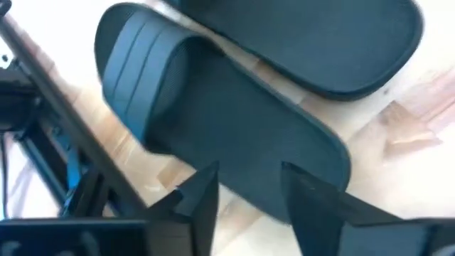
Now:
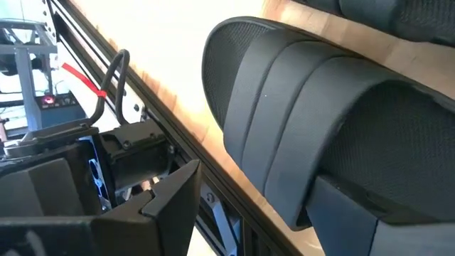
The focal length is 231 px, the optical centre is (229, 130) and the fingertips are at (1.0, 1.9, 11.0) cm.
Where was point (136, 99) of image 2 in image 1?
[7, 50]
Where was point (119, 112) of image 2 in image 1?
out of view
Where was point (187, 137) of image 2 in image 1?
[58, 96]
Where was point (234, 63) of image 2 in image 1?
[119, 28]
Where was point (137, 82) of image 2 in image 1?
[13, 36]
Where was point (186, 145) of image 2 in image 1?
[56, 102]
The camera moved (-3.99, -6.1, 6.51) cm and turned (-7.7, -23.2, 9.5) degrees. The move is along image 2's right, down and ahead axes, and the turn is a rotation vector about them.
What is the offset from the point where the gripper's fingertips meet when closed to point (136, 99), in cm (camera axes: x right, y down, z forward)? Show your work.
Match in image 1: (7, 50)
Lens distortion: small
Without the rotation = (7, 50) rotated by (7.7, 23.2, -9.5) degrees = (127, 62)
Shift in y = 62 - 99 = -37 px
Pixels from centre = 62 - 130 = -68 px
Depth = (focal length × move down - pixels from centre × move ahead) / shift = (231 × (-6.1) - (-68) × 6.51) / (-37) = (-1409.1 - (-442.68)) / (-37) = -966.42 / (-37) = 26.1 cm
Right of the camera = (x - centre x) × depth / focal length = (136 - 229) × 26.1 / 231 = -10.5 cm
Down from the camera = (y - centre y) × depth / focal length = (99 - 130) × 26.1 / 231 = -3.5 cm
From the fingertips = (right, down, depth) - fingertips = (-10.5, -3.5, 26.1) - (1.0, 1.9, 11.0) = (-11.5, -5.4, 15.1) cm
If I closed now, would that point be between the fingertips? no
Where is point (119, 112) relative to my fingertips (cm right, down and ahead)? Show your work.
Match in image 1: out of view, so can't triangulate
Depth by eye ≈ 24.6 cm
Right of the camera = (x - centre x) × depth / focal length = (119 - 229) × 24.6 / 231 = -11.7 cm
Down from the camera = (y - centre y) × depth / focal length = (112 - 130) × 24.6 / 231 = -1.9 cm
From the fingertips = (right, down, depth) - fingertips = (-11.7, -1.9, 24.6) - (1.0, 1.9, 11.0) = (-12.7, -3.8, 13.6) cm
If I closed now, would that point be between the fingertips? no
